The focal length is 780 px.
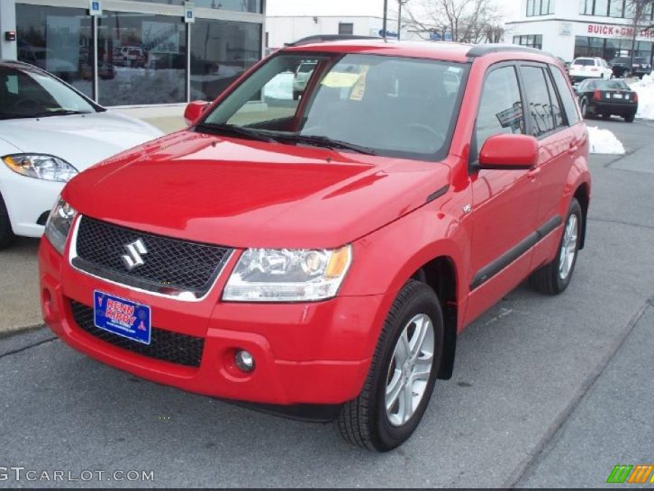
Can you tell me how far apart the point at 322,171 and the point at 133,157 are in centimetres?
102

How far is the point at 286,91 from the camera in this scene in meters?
4.66

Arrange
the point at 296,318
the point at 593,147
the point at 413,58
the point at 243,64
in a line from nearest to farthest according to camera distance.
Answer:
the point at 296,318, the point at 413,58, the point at 593,147, the point at 243,64

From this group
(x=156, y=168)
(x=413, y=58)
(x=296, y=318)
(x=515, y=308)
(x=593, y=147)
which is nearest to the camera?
(x=296, y=318)

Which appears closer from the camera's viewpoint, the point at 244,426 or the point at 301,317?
the point at 301,317

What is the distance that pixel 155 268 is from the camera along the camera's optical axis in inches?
122

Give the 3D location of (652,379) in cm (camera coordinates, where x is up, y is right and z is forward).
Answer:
(-77, 187, 443)

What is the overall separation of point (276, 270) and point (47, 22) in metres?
12.9

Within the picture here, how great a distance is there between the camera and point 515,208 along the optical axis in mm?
4450

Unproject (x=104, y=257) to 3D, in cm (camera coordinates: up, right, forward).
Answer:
(-5, -93, 327)

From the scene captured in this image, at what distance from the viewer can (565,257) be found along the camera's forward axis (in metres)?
5.91

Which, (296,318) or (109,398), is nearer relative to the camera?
(296,318)

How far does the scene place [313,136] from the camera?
413cm

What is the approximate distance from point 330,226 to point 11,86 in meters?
4.93

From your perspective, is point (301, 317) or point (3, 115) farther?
point (3, 115)

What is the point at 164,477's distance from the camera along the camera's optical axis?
319 cm

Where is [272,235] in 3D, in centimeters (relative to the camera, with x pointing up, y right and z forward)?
(4, -21, 297)

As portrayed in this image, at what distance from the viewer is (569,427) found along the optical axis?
3.80m

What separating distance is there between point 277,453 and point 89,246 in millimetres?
1214

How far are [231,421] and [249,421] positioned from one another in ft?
0.28

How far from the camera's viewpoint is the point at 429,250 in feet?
11.1

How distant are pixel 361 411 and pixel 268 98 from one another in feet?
7.63

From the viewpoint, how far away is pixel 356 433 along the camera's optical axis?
10.7ft
